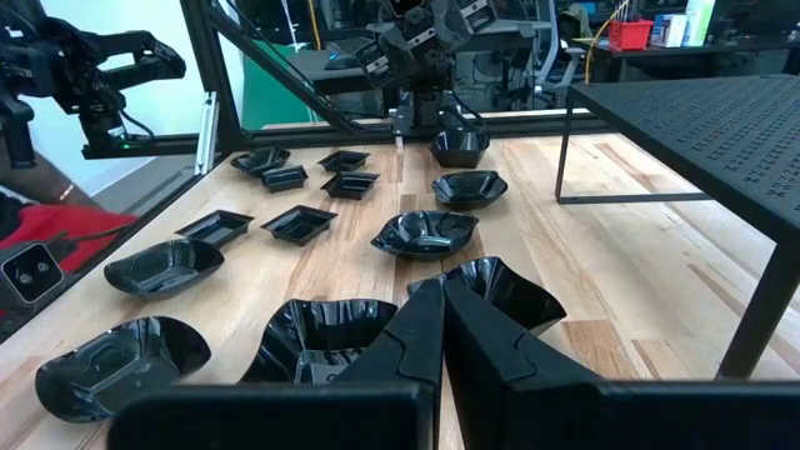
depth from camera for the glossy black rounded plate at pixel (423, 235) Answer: Approximately 40.5 cm.
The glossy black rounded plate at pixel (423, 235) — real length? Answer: Around 9.2 cm long.
